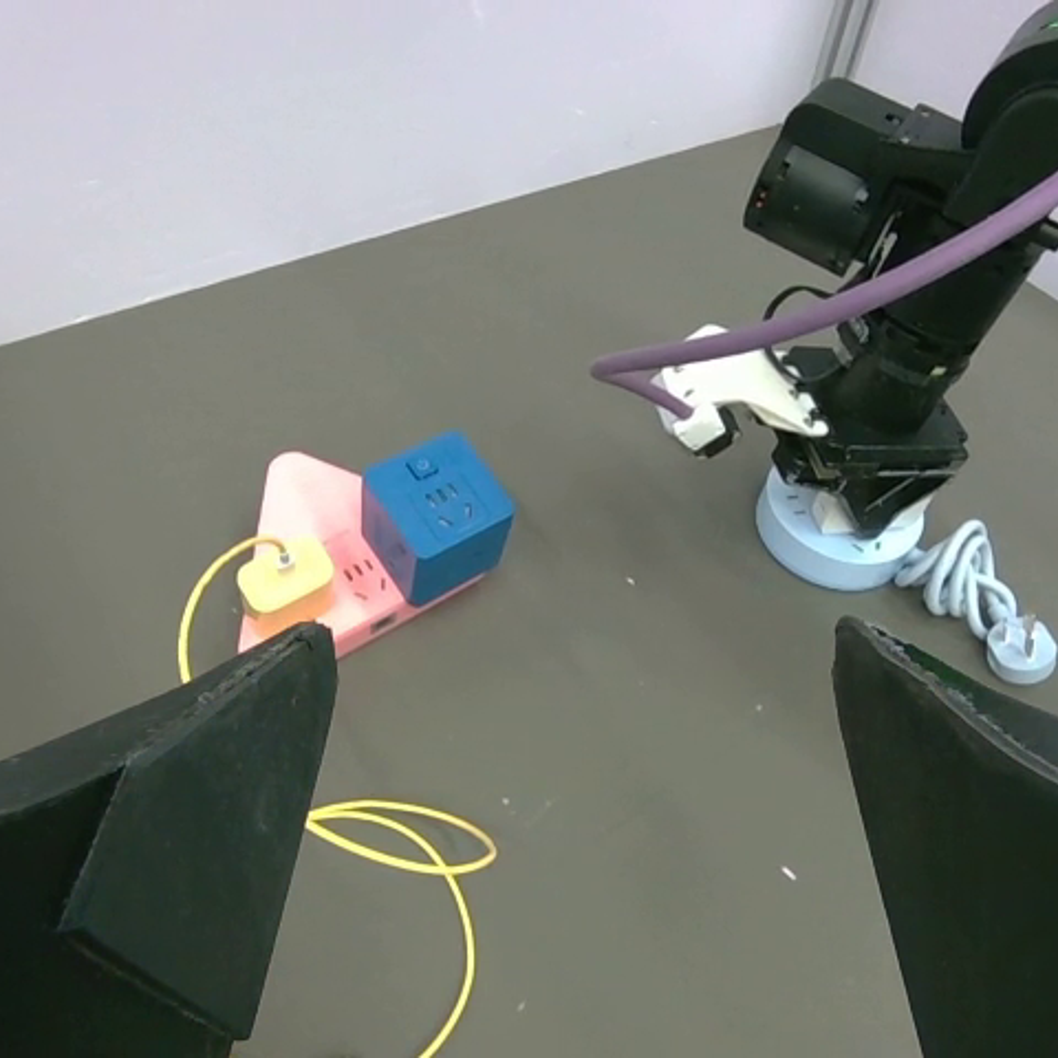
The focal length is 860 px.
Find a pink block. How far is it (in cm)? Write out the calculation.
Location: (311, 497)
Edges: (285, 454), (396, 626)
Size in the image = √((396 − 285)² + (626 − 454)²) = 205 px
Real size ≈ 11.9 cm
Depth = focal length × real size ÷ size in the image = 860 × 11.9 ÷ 205 = 49.9 cm
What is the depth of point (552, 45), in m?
0.715
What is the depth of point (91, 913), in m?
0.078
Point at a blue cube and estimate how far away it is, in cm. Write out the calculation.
Location: (439, 516)
Edges: (402, 455), (471, 580)
Size in the image = √((471 − 402)² + (580 − 455)²) = 143 px
Real size ≈ 7.8 cm
Depth = focal length × real size ÷ size in the image = 860 × 7.8 ÷ 143 = 46.9 cm
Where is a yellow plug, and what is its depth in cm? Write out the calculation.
Location: (287, 585)
Edges: (242, 600), (334, 568)
Size in the image = √((334 − 242)² + (600 − 568)²) = 97 px
Real size ≈ 4.4 cm
Depth = focal length × real size ÷ size in the image = 860 × 4.4 ÷ 97 = 39.0 cm
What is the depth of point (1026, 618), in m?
0.496
